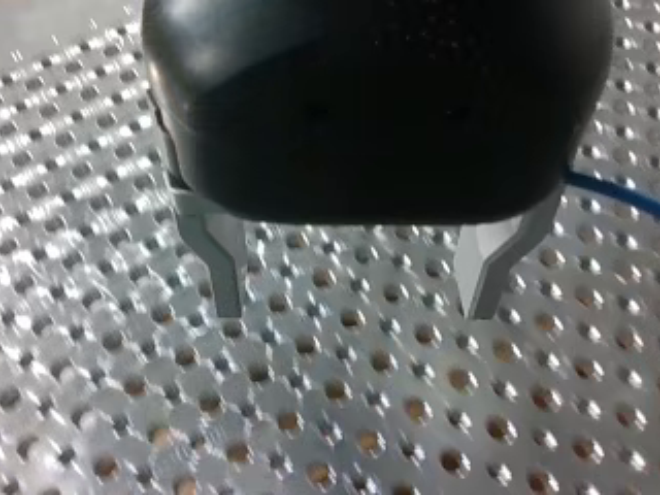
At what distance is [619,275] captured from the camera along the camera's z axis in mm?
248

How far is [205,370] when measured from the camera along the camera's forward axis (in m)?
0.226

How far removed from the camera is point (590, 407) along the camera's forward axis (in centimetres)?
22.0

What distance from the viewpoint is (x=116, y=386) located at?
223mm

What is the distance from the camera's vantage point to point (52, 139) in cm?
28.1

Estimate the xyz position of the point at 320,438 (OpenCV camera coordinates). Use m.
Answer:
(-0.003, 0.066, 0.213)

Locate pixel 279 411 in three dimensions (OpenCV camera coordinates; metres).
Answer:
(-0.018, 0.058, 0.218)

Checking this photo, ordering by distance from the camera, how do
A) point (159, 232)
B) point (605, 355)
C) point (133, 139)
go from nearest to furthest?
point (605, 355), point (159, 232), point (133, 139)

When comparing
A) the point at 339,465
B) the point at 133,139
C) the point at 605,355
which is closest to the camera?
the point at 339,465

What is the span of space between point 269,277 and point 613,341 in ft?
0.427

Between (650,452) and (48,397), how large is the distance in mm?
209

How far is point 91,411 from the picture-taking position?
0.218m

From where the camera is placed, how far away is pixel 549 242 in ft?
0.832

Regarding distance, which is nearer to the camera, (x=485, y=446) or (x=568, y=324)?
(x=485, y=446)

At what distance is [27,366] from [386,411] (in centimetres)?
13.2

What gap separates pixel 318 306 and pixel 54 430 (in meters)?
0.104

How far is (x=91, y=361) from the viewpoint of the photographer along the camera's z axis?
0.747 feet

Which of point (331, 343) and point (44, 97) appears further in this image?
point (44, 97)

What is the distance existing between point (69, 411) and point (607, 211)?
0.729 ft

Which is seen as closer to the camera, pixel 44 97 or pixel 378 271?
pixel 378 271

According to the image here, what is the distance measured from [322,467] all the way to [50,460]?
9.3 centimetres

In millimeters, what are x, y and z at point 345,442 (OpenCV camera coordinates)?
(5, 67, 213)

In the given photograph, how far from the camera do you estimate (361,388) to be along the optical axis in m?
0.223
